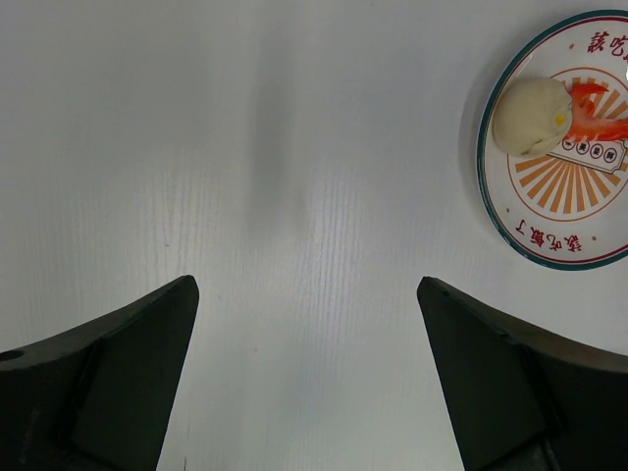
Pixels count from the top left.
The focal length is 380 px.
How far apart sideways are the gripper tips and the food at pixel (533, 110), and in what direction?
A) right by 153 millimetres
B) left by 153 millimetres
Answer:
A
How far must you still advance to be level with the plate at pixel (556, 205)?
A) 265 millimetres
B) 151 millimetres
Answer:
B
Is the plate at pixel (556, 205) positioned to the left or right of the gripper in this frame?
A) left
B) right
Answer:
B
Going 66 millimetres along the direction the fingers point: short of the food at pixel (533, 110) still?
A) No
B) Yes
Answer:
B
